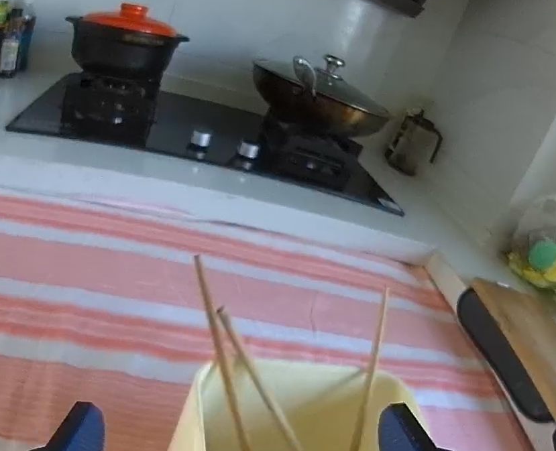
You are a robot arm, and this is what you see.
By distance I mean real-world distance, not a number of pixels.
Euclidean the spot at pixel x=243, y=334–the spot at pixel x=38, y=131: 45.6 centimetres
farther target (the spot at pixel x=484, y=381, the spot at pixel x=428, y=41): the spot at pixel x=428, y=41
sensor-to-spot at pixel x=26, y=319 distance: 33.5 centimetres
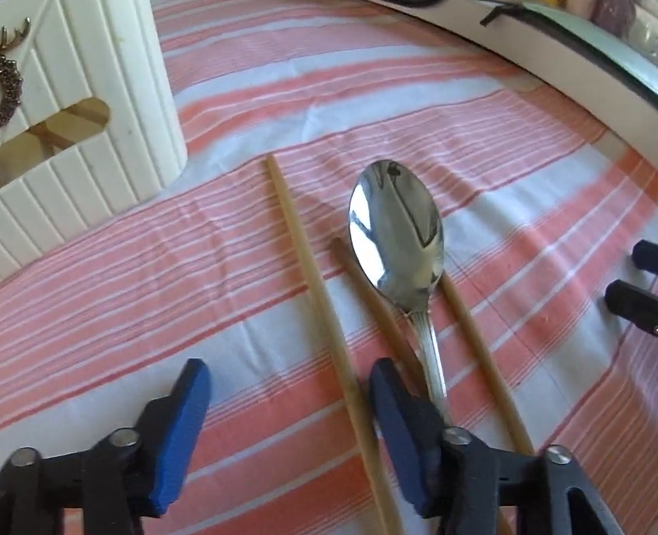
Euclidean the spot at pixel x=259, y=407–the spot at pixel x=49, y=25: 15.8 centimetres
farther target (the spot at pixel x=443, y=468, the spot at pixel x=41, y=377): the spot at pixel x=41, y=377
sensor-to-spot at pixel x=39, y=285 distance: 13.0 centimetres
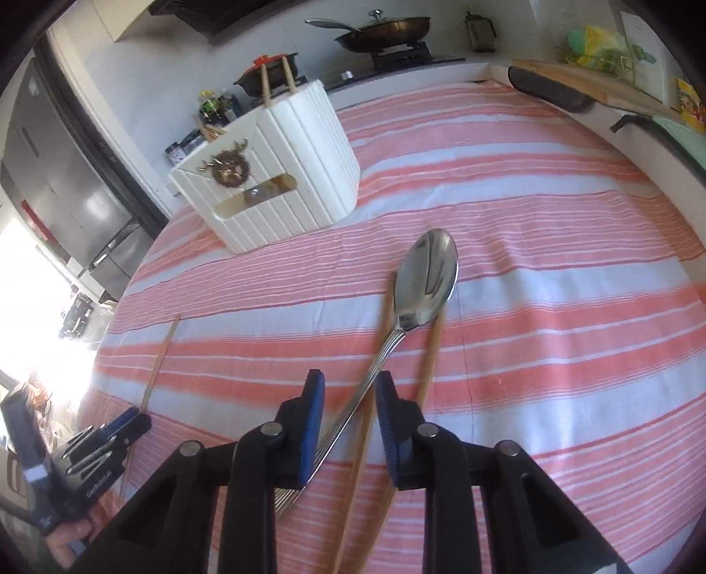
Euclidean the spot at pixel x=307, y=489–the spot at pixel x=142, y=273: 50.7 centimetres
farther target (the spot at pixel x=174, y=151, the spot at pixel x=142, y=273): the spot at pixel x=174, y=151
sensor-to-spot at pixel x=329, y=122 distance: 21.1 centimetres
